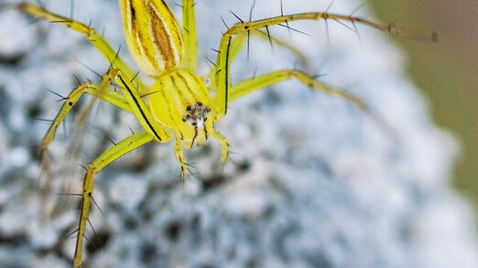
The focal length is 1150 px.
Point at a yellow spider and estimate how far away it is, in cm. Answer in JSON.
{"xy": [171, 72], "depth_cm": 5.1}
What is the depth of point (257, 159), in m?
0.05
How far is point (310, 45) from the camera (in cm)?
6.1
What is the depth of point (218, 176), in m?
0.05
